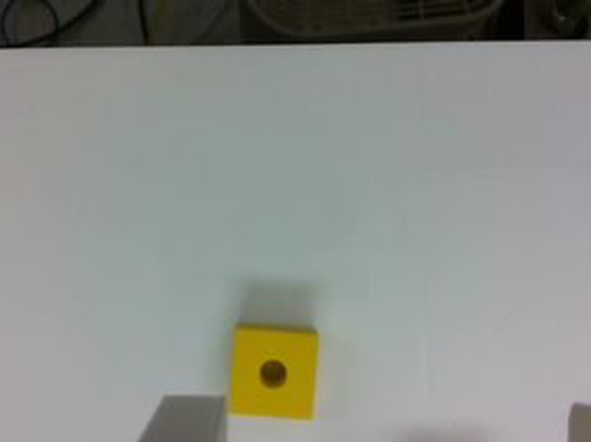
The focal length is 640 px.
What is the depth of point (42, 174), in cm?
39.1
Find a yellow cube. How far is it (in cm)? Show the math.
Position in the image: (274, 370)
Edge pixels: (271, 416), (277, 327)
Apparent size = √((277 − 271)² + (416 − 327)²) = 89 px
Real size ≈ 5.1 cm
Distance = focal length × real size / apparent size = 640 × 5.1 / 89 = 36.7 cm
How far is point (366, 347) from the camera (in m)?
0.392
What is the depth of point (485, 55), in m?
0.390
